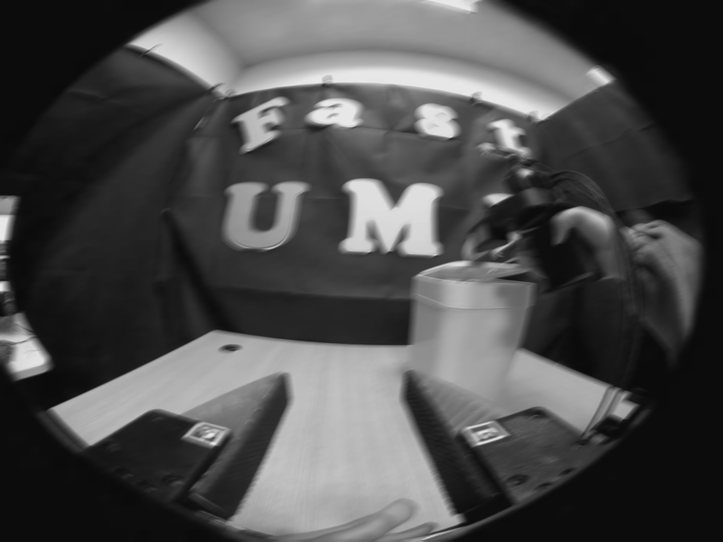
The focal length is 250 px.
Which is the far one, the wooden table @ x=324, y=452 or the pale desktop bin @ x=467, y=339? the pale desktop bin
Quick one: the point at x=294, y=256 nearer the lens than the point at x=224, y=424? no
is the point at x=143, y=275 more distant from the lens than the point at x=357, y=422 yes
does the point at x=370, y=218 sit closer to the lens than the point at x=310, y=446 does no
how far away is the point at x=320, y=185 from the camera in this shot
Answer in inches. 32.8 inches
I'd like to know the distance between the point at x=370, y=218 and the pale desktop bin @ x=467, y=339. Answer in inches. 24.2 inches
